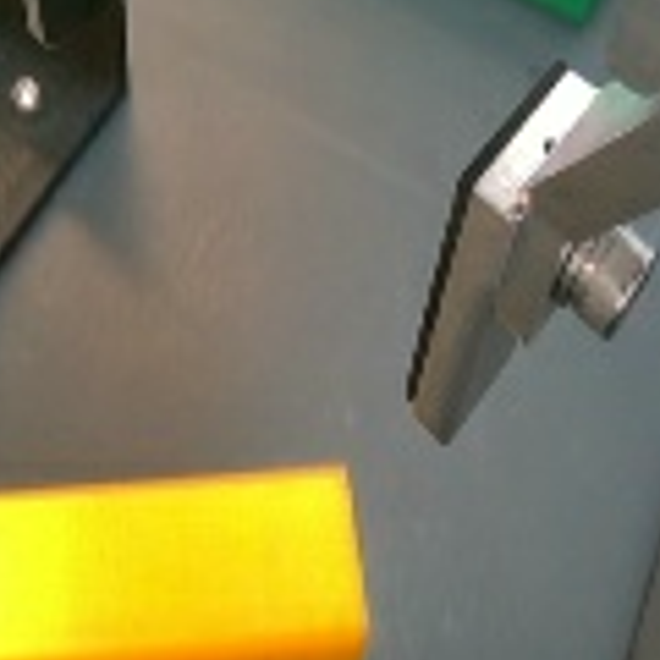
Q: What is the distance between the camera and pixel 442,563?
A) 248 millimeters
B) 498 millimeters
A: A)
Q: Tell me the distance from the camera to pixel 530,602.
A) 582 millimeters
B) 247 millimeters
C) 379 millimeters
D) 161 millimeters
A: B)
Q: Can you tell how much farther the camera is from pixel 145,107 than from pixel 46,613?
A) 137 millimeters
B) 70 millimeters
A: A)
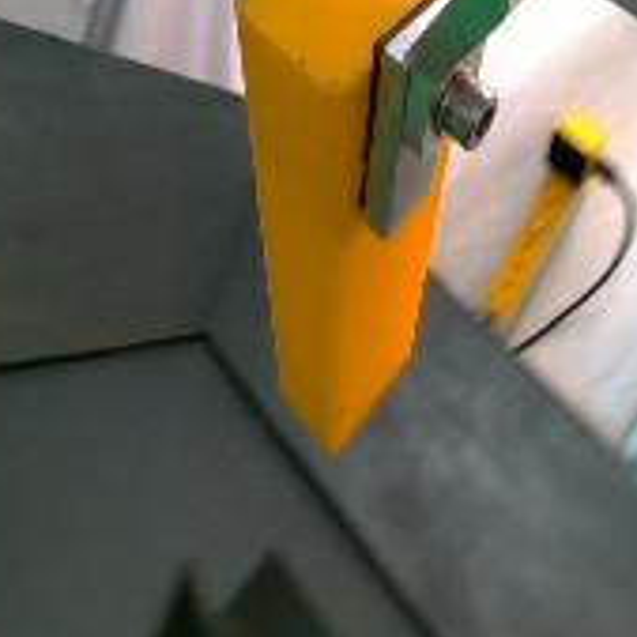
Q: What is the distance between the camera and pixel 65,133?
A) 979 millimeters
B) 690 millimeters
C) 1390 millimeters
D) 486 millimeters
A: D)
Q: Tell me the distance from the camera to pixel 589,627.
A) 489 millimeters
B) 249 millimeters
A: A)
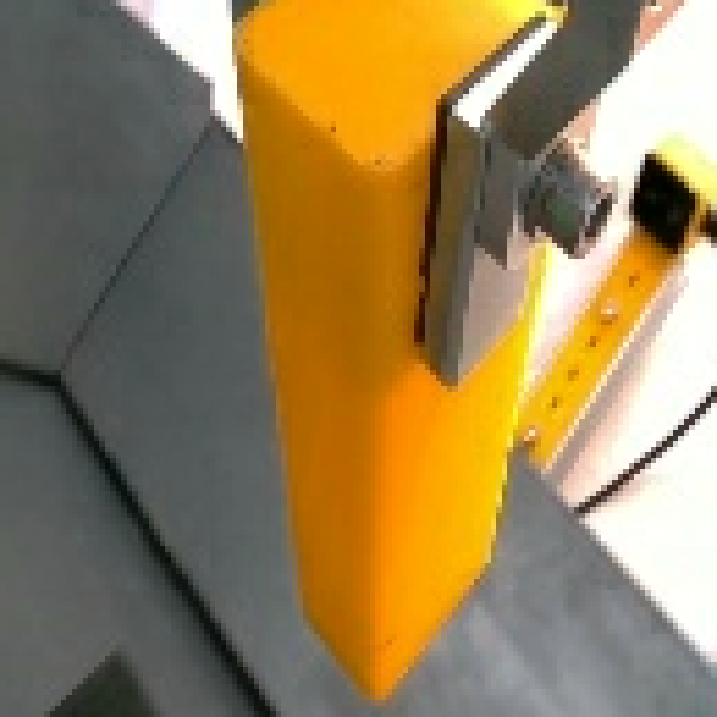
Q: What is the distance between the camera and pixel 168,537?
A) 1446 millimeters
B) 688 millimeters
C) 997 millimeters
D) 475 millimeters
A: D)
Q: Tell me the distance from the camera to pixel 642,372.
A) 66 millimeters
B) 605 millimeters
C) 290 millimeters
D) 139 millimeters
A: B)
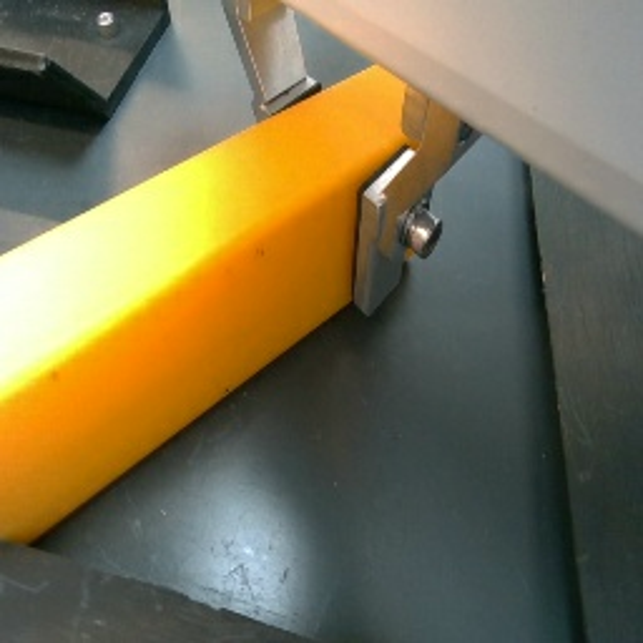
Q: What is the distance between the camera and pixel 124,217?
A) 53 millimeters
B) 115 millimeters
A: B)
Q: Tell me the distance from the camera to pixel 465,84.
A) 486 millimeters
B) 65 millimeters
C) 128 millimeters
D) 249 millimeters
A: B)
